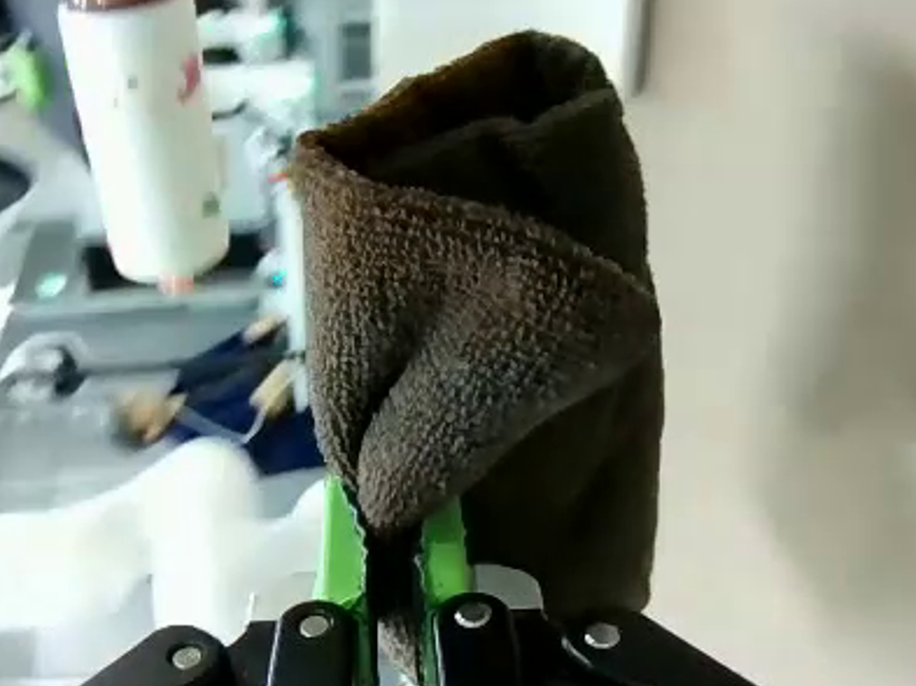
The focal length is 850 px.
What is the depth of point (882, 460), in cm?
20.4
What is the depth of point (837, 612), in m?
0.22
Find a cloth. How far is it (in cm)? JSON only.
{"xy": [478, 278], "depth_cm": 12.2}
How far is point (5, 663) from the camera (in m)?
2.89
